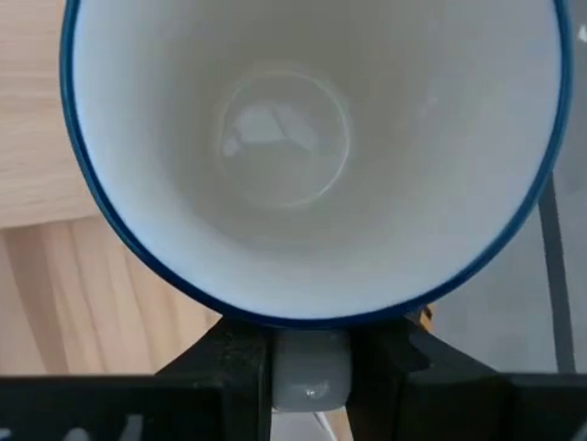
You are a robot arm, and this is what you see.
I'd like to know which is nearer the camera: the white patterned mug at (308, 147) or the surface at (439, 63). The surface at (439, 63)
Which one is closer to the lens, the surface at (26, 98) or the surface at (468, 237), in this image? The surface at (468, 237)
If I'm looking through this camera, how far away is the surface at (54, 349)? Around 12.2 inches
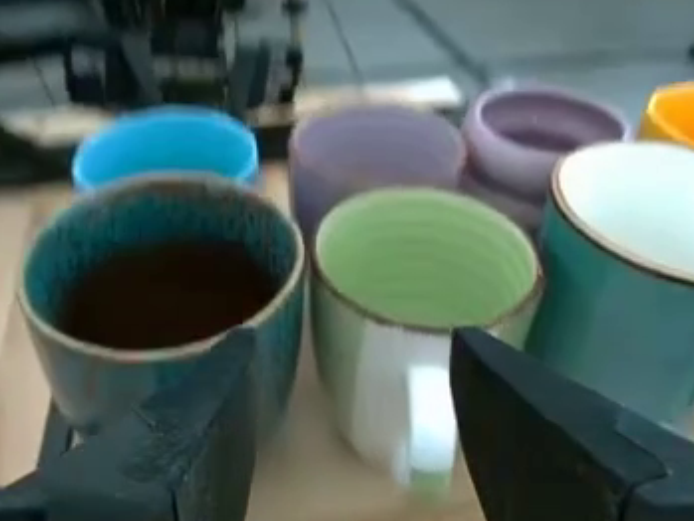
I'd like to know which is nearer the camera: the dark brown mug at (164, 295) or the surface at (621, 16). The dark brown mug at (164, 295)
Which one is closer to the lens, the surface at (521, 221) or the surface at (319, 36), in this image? The surface at (521, 221)
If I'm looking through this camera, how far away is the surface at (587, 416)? Around 3.0 inches
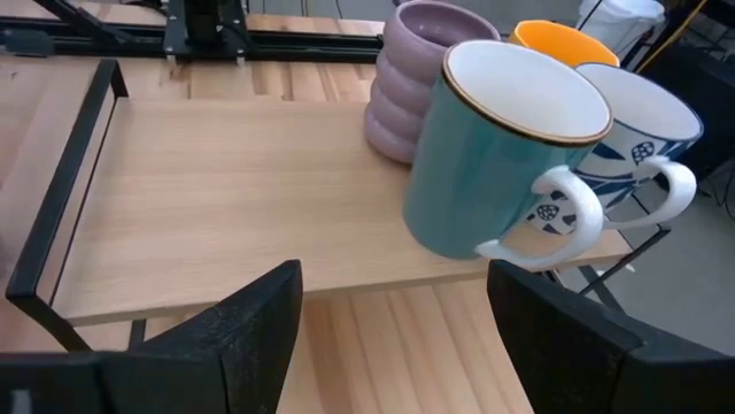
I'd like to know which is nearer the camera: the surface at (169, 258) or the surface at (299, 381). The surface at (169, 258)
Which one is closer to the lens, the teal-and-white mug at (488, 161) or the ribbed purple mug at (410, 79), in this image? The teal-and-white mug
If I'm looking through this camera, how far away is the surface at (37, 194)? Around 16.0 inches
